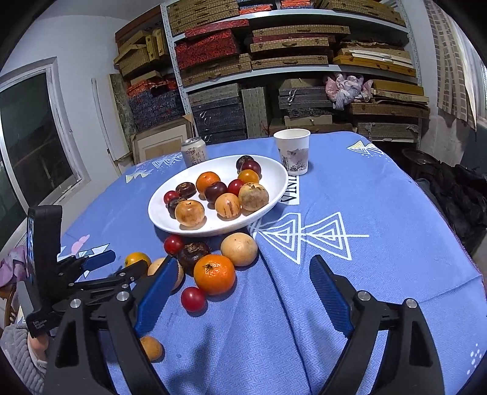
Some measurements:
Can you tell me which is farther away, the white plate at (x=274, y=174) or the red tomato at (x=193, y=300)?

the white plate

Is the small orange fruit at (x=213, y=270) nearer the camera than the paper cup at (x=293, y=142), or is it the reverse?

the small orange fruit

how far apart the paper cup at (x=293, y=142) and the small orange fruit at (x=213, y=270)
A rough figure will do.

~26 centimetres

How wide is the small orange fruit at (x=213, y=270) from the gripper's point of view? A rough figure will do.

~4 centimetres

